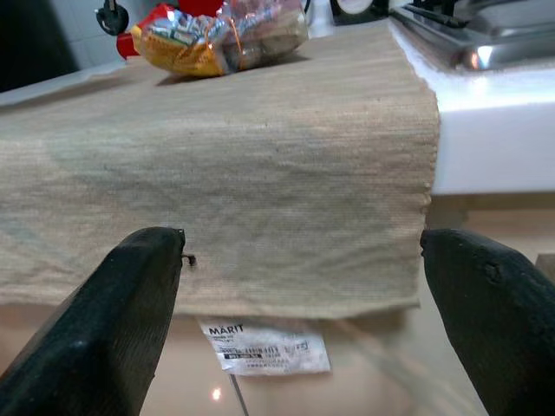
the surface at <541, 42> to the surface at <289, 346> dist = 20.6 cm
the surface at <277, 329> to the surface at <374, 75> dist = 15.5 cm
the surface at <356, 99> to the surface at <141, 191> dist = 10.3 cm
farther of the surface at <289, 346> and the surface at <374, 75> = the surface at <289, 346>
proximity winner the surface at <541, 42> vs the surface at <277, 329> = the surface at <541, 42>
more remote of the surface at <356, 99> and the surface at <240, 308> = the surface at <240, 308>
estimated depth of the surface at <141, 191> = 16.2 cm
